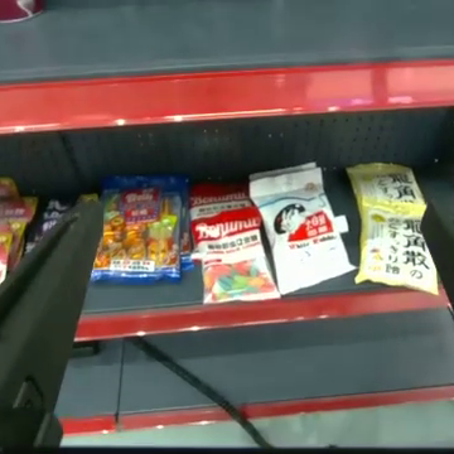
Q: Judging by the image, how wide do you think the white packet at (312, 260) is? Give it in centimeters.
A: 12.0 centimeters
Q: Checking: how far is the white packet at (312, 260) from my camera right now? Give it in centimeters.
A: 70.4 centimeters
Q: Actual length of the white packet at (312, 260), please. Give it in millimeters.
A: 212 millimeters
